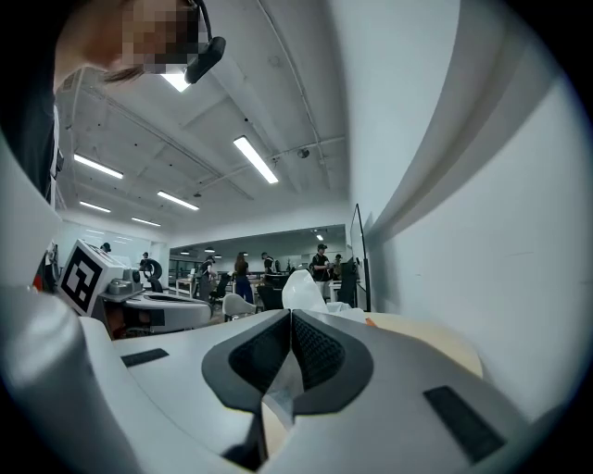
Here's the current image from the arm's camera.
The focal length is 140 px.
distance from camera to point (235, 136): 2.10 m
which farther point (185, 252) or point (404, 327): Point (185, 252)
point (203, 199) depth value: 4.26 m
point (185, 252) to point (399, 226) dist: 6.76 m
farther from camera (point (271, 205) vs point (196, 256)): Point (196, 256)
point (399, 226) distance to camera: 1.00 m
